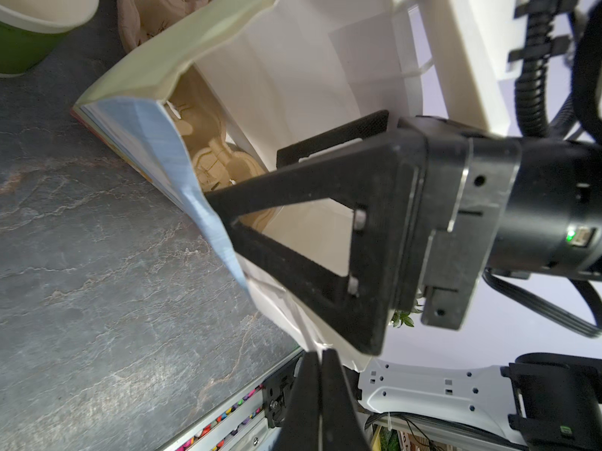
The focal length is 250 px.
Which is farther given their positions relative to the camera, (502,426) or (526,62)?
(502,426)

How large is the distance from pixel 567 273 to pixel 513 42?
86mm

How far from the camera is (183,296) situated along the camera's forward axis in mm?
332

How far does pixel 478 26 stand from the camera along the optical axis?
79 millimetres

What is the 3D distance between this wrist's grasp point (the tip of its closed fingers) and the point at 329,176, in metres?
0.07

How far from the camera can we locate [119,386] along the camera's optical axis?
0.27 meters

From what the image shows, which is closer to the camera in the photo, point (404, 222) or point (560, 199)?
point (404, 222)

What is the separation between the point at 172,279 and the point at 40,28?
0.24 meters

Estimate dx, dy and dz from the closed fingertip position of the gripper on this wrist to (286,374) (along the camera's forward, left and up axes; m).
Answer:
(0.357, 0.027, -0.196)

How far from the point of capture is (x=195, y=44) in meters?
0.07

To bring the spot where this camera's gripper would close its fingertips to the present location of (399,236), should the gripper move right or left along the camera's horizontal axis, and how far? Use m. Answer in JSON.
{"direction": "right", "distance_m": 0.021}

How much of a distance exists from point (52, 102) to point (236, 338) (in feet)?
1.09

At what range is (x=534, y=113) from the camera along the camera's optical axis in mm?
101

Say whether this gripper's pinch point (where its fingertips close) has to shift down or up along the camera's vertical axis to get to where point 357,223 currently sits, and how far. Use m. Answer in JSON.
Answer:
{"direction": "up", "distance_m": 0.050}

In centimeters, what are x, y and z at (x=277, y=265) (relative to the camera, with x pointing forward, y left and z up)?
(9.5, 0.8, -1.4)

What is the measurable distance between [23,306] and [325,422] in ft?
0.94

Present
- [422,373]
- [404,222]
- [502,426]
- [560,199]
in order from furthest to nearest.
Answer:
1. [422,373]
2. [502,426]
3. [560,199]
4. [404,222]

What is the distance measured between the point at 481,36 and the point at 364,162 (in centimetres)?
6.3

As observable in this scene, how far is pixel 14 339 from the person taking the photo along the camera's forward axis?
220 millimetres

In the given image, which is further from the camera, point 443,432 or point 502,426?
point 443,432

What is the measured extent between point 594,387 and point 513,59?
347 mm

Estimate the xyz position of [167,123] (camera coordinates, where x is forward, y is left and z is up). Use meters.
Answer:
(0.073, 0.037, 0.027)

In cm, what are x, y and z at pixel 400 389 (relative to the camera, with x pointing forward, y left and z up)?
(33.6, -13.5, -20.6)

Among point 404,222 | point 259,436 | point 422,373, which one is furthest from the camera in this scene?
point 259,436

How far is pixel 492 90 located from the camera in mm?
83

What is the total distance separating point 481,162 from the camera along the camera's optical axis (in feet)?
0.22

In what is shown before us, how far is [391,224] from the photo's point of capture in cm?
6.4
